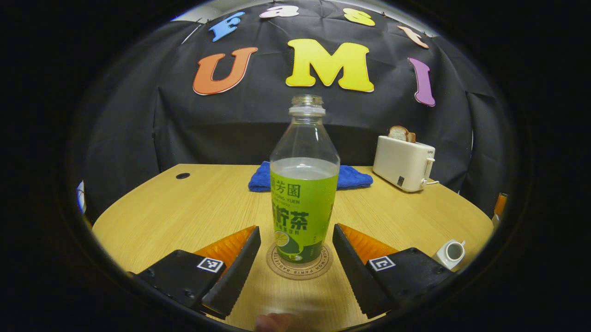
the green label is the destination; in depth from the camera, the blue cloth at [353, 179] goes closer
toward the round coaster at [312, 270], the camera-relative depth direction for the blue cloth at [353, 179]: closer
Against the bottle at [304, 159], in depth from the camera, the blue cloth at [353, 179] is farther.
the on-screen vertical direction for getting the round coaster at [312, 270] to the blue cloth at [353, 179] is up
